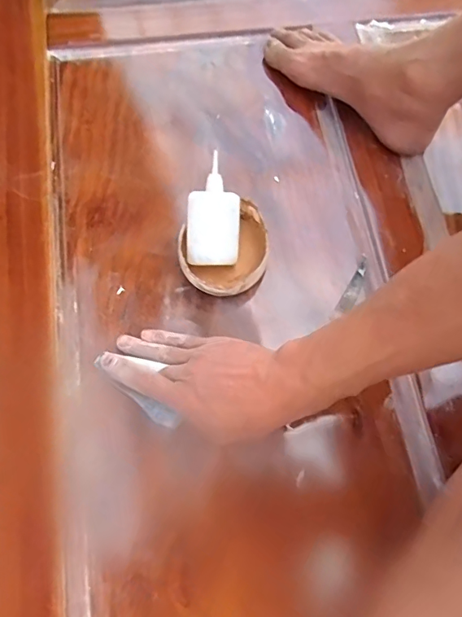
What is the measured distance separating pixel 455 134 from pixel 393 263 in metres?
0.190

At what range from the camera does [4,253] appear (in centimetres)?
50.6

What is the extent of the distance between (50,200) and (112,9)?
0.318m

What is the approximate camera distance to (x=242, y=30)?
2.130 ft

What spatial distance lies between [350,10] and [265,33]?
0.133 metres

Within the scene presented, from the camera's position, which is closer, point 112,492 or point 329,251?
point 112,492

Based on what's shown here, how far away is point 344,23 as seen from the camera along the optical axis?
26.50 inches

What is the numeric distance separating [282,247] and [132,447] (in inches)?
10.04

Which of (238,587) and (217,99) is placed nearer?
(238,587)

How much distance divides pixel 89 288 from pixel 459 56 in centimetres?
42.4

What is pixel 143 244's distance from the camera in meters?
0.511

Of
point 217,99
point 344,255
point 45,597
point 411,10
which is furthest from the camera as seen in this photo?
point 411,10

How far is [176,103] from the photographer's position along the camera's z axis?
59.1 centimetres

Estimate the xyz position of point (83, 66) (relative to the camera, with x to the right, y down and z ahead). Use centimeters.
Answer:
(-19.3, -31.6, 61.9)

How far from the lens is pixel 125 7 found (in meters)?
0.655

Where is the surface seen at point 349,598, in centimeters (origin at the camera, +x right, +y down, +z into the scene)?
(9.9, 24.2, 39.5)

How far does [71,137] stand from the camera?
569 mm

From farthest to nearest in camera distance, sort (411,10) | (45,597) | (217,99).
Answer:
(411,10)
(217,99)
(45,597)

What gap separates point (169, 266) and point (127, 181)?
123mm

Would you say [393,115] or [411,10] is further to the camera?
[411,10]

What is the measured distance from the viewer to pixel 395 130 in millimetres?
549

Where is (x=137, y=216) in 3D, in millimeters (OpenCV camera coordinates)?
(-103, -102, 526)

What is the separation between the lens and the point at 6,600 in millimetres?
390
